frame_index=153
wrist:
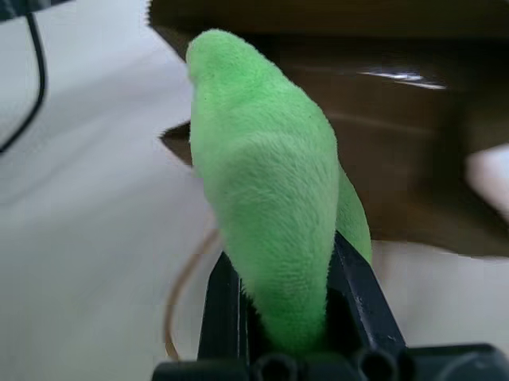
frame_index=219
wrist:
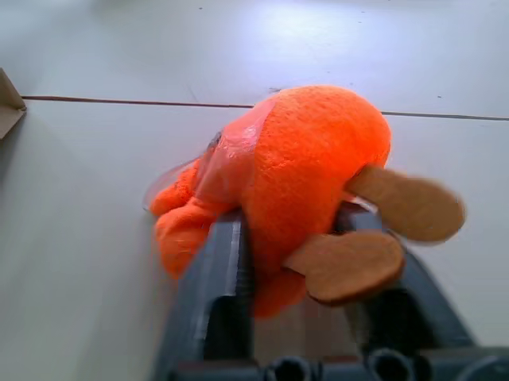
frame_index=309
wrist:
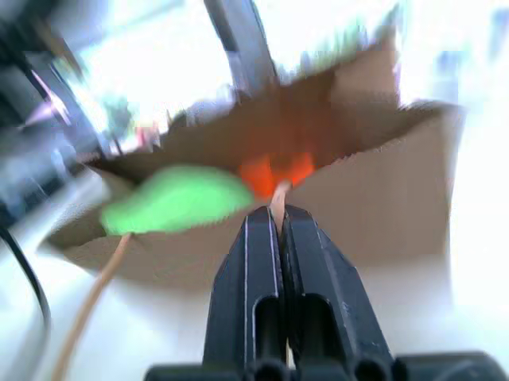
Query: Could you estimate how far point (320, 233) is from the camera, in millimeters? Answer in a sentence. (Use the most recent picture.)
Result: It's 80 millimetres away.
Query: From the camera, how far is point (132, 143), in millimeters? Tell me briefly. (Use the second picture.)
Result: Somewhere near 145 millimetres.
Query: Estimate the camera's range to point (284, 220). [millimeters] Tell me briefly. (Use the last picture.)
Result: Roughly 85 millimetres.
